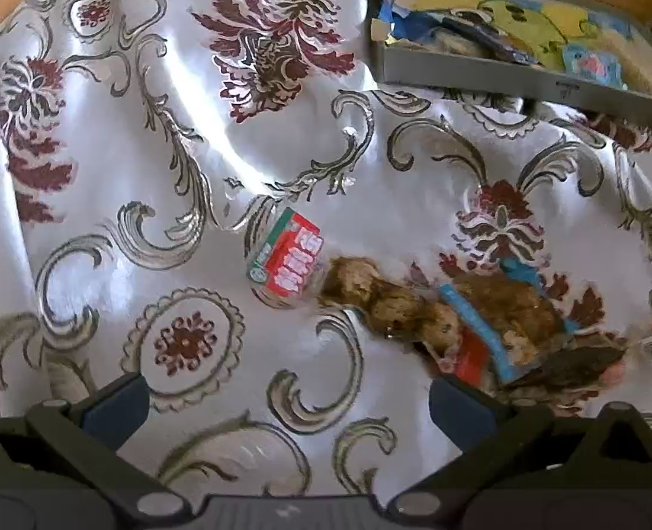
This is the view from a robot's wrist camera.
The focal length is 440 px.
[request] how about pixel (581, 449), is it farther than 100 millimetres from the camera
[reply] No.
[request] how about pixel (5, 199), is it farther than 110 millimetres from the camera
[reply] Yes.
[request] how about pixel (6, 41), is it farther than 100 millimetres from the camera
[reply] Yes.
[request] how about pixel (575, 202), is it farther than 400 millimetres from the camera
[reply] No.
